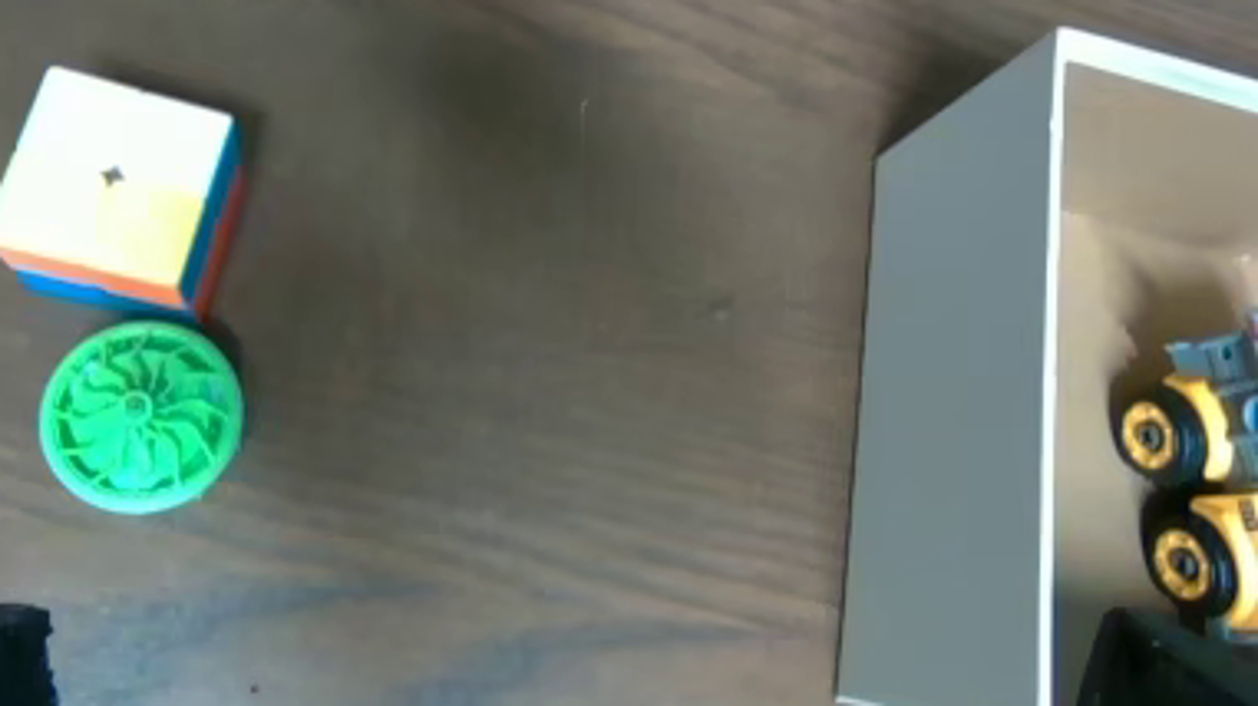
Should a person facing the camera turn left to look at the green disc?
no
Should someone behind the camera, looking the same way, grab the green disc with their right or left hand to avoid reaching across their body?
left
